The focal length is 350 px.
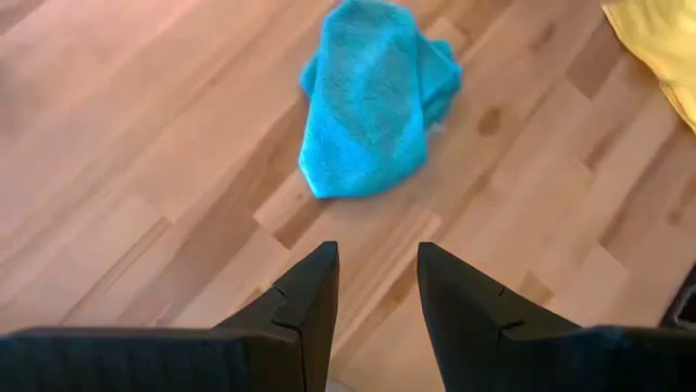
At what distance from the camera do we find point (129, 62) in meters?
0.315

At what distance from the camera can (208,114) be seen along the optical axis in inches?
12.48

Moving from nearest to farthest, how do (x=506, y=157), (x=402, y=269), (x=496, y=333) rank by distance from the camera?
(x=496, y=333), (x=402, y=269), (x=506, y=157)

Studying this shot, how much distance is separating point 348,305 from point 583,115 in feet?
1.021

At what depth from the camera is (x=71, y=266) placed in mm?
284

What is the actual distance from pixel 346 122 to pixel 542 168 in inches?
8.04

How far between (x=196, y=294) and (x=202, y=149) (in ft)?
0.410

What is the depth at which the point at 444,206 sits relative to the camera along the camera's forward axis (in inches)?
13.09

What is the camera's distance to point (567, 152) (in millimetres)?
358

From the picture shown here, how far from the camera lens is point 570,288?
1.104ft

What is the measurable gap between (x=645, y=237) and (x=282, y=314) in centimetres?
42.8

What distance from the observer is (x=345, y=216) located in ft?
1.047

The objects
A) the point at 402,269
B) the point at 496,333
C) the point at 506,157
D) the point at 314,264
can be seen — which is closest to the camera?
the point at 496,333

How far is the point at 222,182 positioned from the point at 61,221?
5.21 inches

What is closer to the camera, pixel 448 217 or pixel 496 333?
pixel 496 333

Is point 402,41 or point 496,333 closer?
point 496,333

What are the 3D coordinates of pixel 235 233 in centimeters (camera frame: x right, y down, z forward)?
(-9.9, 3.0, 30.5)

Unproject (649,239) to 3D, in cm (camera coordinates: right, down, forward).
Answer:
(30.5, 4.0, 35.5)

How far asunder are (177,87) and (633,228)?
46.5 centimetres

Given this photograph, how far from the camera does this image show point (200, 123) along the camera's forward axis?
315mm

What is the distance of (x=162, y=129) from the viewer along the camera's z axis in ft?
1.016

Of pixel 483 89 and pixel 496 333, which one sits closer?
pixel 496 333

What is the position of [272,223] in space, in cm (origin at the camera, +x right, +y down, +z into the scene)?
(-6.8, 2.1, 31.0)
